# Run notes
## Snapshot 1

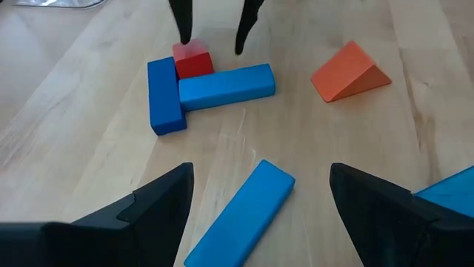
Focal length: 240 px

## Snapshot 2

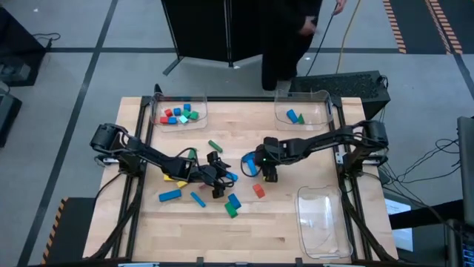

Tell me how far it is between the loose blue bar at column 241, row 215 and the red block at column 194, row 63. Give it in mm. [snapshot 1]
128mm

